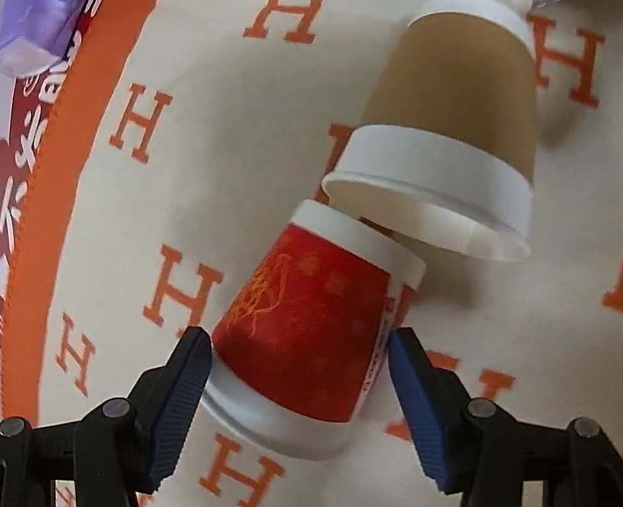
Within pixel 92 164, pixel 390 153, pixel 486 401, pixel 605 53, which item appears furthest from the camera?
pixel 92 164

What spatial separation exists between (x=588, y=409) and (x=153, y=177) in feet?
0.890

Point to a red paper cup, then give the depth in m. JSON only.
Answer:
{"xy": [312, 338], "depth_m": 0.117}

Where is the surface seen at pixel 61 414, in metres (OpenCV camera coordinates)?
(-0.208, 0.139, 0.247)

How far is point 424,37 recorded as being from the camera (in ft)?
0.364

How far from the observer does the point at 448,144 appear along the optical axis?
98 millimetres

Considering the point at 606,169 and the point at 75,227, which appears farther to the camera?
the point at 75,227

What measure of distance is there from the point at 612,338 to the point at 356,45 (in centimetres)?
19.3

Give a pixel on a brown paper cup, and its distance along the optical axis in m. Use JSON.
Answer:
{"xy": [453, 123], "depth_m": 0.099}

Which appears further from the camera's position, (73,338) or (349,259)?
(73,338)

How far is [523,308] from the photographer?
0.148 metres

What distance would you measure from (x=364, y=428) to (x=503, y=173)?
0.132 meters

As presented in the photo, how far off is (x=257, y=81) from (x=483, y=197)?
0.147 meters

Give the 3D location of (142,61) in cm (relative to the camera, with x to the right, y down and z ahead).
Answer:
(-12.0, -13.5, 22.4)

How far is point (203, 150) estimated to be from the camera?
0.203 metres

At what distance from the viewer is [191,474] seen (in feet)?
0.663

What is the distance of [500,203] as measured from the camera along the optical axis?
0.317 feet

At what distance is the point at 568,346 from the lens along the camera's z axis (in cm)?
13.9

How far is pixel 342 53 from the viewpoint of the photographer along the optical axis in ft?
0.581
